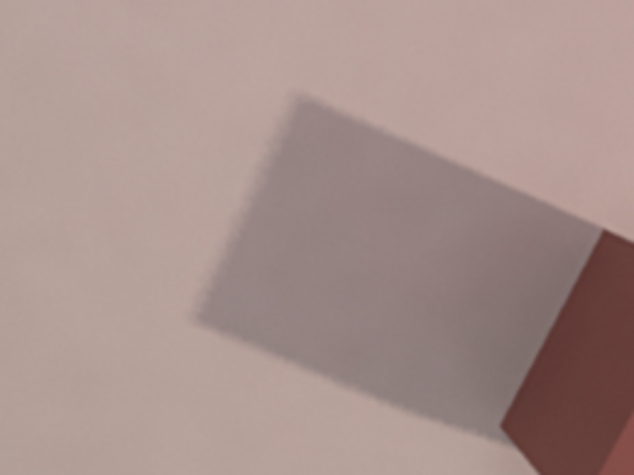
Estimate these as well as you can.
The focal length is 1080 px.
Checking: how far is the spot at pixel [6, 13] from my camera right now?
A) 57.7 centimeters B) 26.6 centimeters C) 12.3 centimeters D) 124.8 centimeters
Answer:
C
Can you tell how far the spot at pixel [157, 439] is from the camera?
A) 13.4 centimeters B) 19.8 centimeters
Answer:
A
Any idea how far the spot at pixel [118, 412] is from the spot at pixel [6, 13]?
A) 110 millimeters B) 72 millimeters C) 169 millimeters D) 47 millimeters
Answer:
D
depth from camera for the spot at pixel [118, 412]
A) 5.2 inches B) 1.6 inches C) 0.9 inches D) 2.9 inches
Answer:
A
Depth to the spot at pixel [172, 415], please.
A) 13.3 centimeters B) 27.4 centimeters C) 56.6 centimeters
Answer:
A
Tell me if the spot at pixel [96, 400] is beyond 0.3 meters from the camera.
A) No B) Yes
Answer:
A
